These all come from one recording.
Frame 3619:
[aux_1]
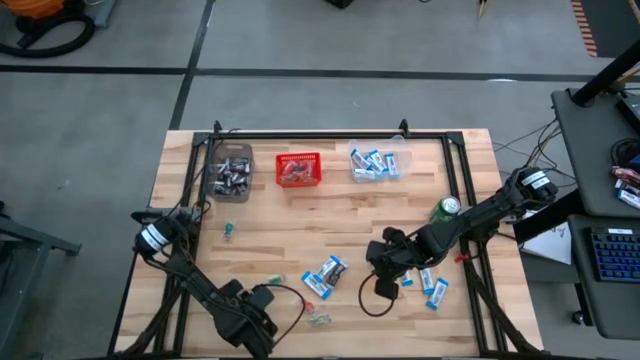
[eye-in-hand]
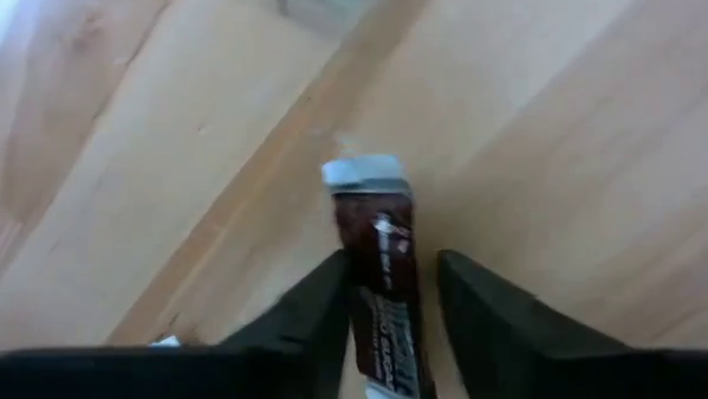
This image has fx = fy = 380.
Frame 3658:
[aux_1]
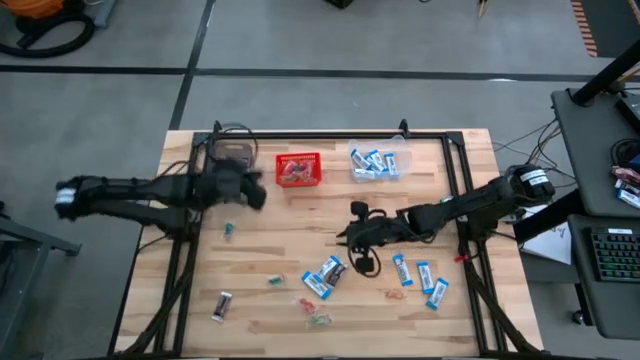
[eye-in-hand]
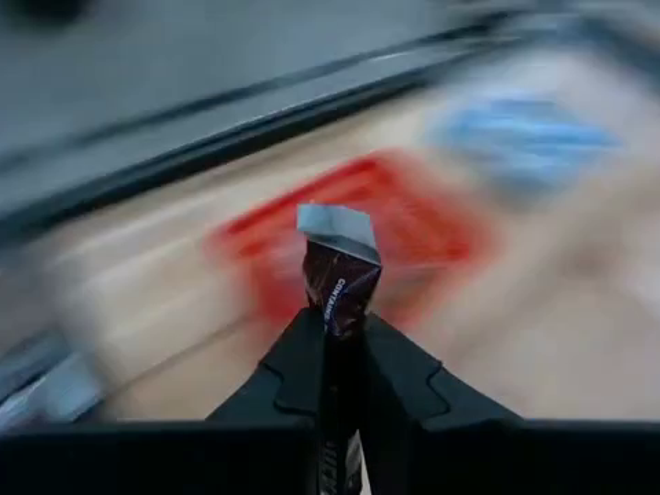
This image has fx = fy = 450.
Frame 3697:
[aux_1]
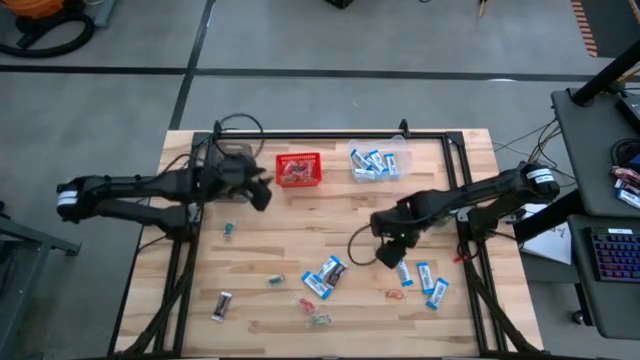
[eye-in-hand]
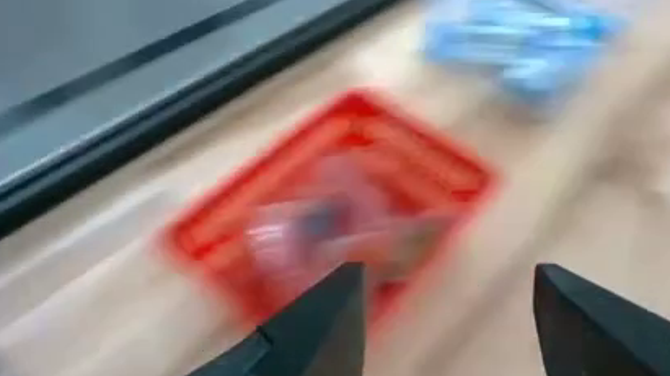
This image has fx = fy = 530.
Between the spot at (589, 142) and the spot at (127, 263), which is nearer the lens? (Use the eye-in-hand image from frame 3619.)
the spot at (589, 142)
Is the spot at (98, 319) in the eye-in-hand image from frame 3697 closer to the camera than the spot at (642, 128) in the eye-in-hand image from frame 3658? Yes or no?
yes
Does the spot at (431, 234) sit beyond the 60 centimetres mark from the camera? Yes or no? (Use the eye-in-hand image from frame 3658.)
no
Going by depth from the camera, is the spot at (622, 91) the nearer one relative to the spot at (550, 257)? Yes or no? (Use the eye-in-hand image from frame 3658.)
no
